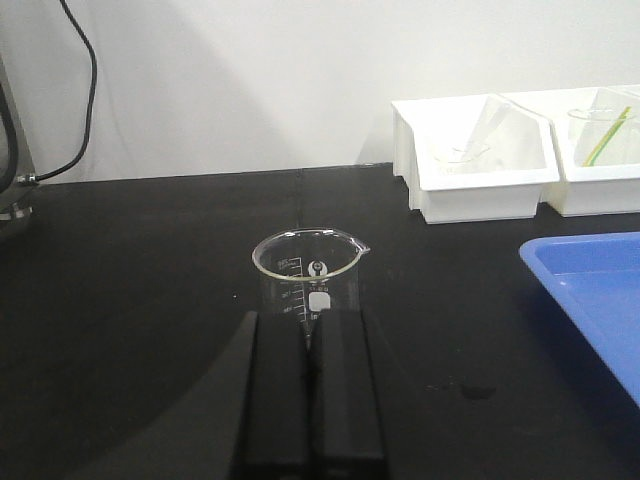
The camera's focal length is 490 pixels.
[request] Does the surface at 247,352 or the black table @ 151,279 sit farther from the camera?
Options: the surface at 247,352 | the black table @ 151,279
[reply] the black table @ 151,279
